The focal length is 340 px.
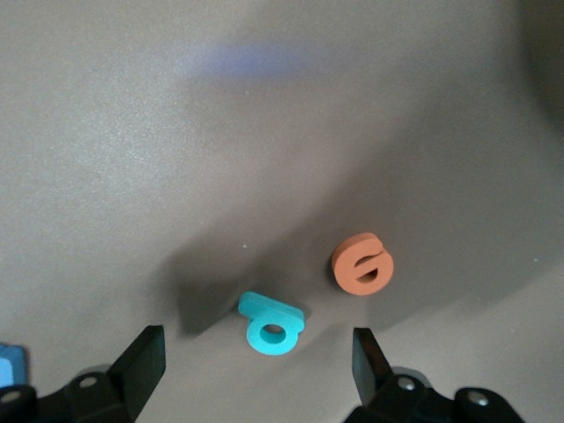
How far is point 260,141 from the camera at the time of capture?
0.136m

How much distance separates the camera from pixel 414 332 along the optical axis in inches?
6.55

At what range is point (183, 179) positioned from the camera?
14.0 cm

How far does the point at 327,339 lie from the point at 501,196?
0.335 feet

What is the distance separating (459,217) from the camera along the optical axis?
148mm

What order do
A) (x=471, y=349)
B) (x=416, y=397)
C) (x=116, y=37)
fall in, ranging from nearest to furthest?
1. (x=416, y=397)
2. (x=116, y=37)
3. (x=471, y=349)

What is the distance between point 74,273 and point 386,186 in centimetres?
14.3

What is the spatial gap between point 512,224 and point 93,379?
17.4 cm

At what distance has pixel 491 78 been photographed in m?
0.131

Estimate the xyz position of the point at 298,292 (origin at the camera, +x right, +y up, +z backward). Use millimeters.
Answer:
(7, -37, -158)

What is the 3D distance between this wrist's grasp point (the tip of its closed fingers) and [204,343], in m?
0.028

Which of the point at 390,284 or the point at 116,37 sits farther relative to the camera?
the point at 390,284

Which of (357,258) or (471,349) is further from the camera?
(471,349)

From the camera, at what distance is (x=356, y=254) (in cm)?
14.5

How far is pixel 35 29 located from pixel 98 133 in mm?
40

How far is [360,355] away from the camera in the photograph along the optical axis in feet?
0.436

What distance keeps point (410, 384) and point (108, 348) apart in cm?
13.9

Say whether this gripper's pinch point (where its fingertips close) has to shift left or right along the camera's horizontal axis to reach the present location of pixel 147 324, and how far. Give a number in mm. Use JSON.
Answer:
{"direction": "left", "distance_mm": 54}

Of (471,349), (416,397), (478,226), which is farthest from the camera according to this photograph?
(471,349)

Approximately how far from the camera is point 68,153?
5.35 inches

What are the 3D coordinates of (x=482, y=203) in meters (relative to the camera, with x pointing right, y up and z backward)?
(0.086, 0.004, -0.146)

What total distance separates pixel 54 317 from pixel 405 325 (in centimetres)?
16.7

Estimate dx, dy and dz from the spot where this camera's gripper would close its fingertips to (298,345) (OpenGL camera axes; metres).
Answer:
(0.018, -0.005, -0.003)

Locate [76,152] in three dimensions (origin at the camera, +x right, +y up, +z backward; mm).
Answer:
(-83, 24, -136)

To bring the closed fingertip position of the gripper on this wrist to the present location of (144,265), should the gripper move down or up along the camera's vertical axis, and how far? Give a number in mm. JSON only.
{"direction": "up", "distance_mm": 36}

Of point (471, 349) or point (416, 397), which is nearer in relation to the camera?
point (416, 397)

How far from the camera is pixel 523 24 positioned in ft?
0.410
